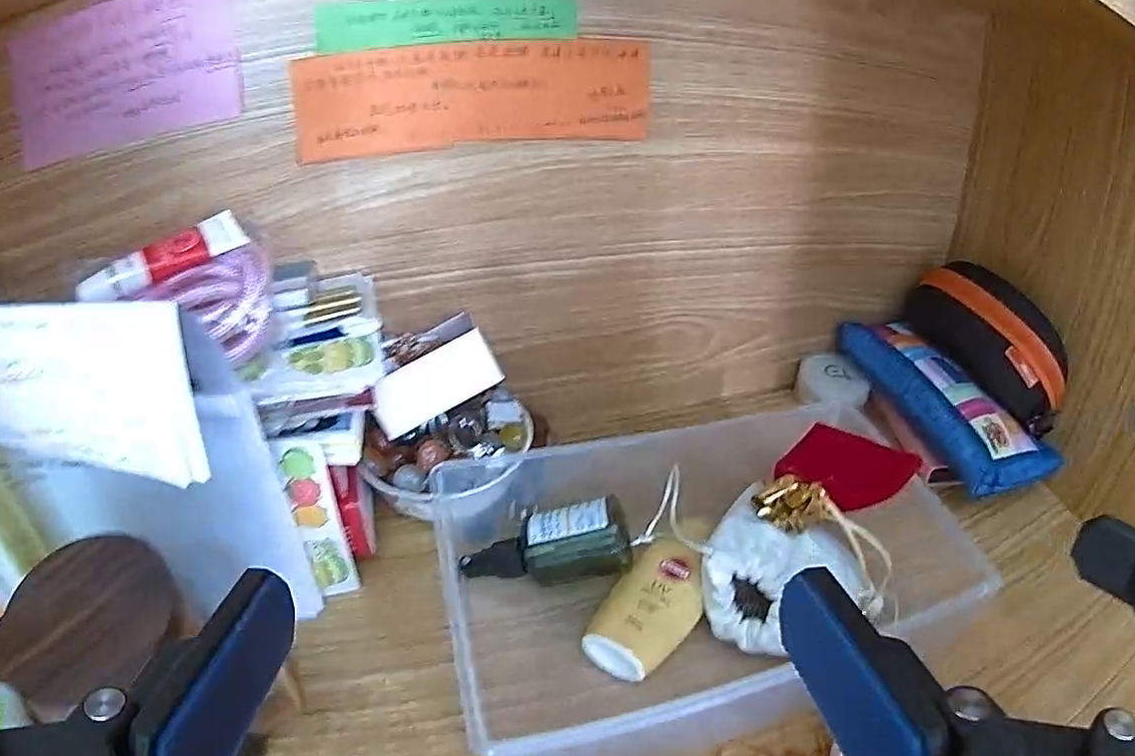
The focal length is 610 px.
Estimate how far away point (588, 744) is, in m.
0.197
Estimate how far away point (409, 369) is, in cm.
32.4
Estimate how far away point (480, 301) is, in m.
0.389
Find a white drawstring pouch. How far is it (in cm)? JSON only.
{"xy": [757, 575], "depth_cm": 27.5}
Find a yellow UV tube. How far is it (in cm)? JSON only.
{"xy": [643, 606], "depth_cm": 29.1}
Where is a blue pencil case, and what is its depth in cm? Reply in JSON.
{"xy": [948, 406], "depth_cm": 37.1}
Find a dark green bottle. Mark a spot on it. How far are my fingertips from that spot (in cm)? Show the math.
Where the fingertips would meet: pixel (537, 563), depth ≈ 13.1 cm
Dark green bottle: pixel (574, 554), depth ≈ 30.8 cm
Forward = object depth - fingertip depth = 30.8 - 13.1 = 17.7 cm
Right of the fingertips ≈ 1.9 cm
Down from the fingertips ≈ 4.2 cm
Total distance = √(forward² + right² + down²) = √(17.7² + 1.9² + 4.2²) = 18.3 cm
